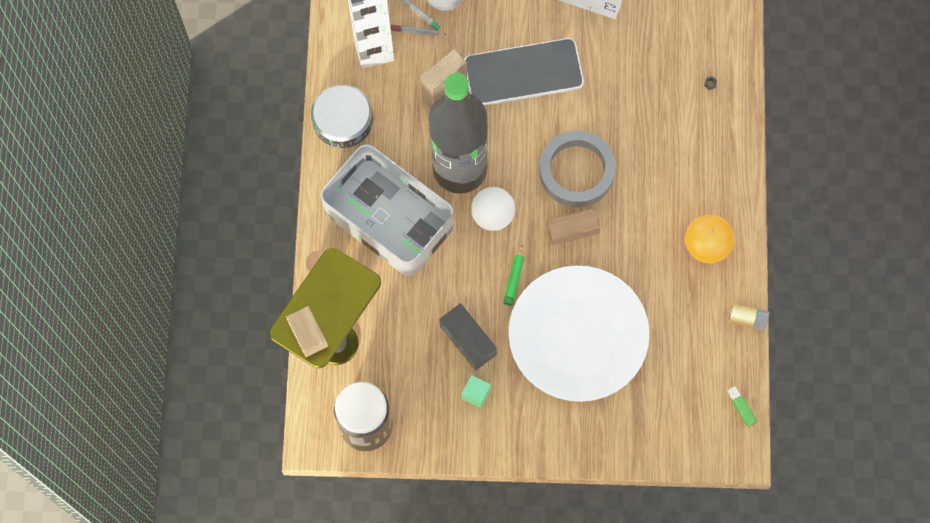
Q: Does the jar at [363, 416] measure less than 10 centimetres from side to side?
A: Yes
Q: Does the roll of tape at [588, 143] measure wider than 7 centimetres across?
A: Yes
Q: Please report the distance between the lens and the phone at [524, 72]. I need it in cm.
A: Around 265 centimetres
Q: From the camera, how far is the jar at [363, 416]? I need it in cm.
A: Around 239 centimetres
